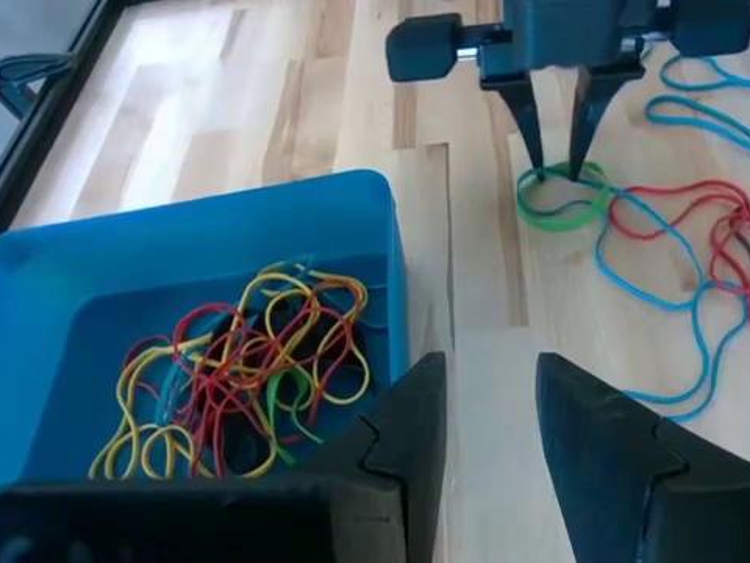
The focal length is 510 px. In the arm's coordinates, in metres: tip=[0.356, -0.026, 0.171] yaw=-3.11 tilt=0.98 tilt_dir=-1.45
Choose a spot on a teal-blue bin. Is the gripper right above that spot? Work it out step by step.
Teal-blue bin: pixel (78, 286)
Spot straight below the gripper: (514, 524)
Error right in the picture ≈ -0.281 m
Error up in the picture ≈ 0.151 m
Picture right, in the arm's axes = (cos(yaw), sin(yaw)) = (cos(-3.11), sin(-3.11)) = (-1.000, -0.032)
Picture up, in the arm's axes = (-sin(yaw), cos(yaw)) = (0.032, -1.000)
Move = error right × picture right + error up × picture up = -0.281 × (-1.000, -0.032) + 0.151 × (0.032, -1.000) = (0.286, -0.142) m
Goal = tip + move = (0.356, -0.026) + (0.286, -0.142) = (0.642, -0.168) m
Length of the move = √(0.286² + (-0.142)²) = 0.319 m
Lined up (within 0.02 m)? 0.319 ≥ 0.02, so no
